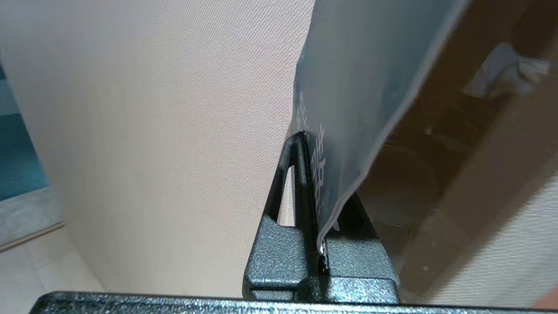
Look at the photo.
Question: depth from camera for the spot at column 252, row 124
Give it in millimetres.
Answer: 150 millimetres

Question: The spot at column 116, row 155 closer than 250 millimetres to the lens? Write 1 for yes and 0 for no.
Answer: 0

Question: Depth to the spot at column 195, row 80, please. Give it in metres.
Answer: 0.169 metres

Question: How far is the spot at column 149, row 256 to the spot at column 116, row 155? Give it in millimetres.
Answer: 151 millimetres

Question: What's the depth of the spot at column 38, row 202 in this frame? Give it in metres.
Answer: 1.100 metres

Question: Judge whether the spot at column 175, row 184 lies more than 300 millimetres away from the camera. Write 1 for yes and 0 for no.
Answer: 0

